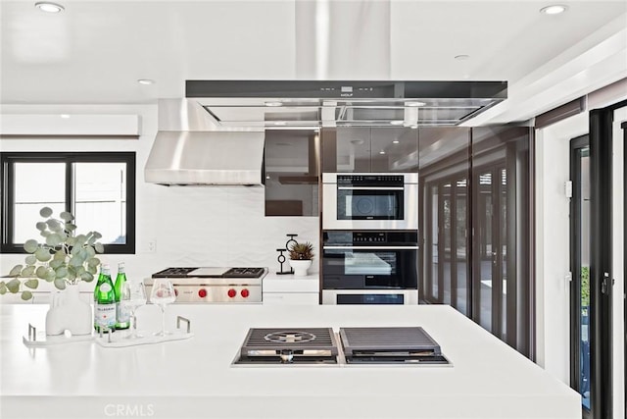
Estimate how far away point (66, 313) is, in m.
1.956
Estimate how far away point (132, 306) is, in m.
1.953
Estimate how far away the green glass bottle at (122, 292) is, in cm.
201.2
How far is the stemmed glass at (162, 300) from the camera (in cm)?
192.6
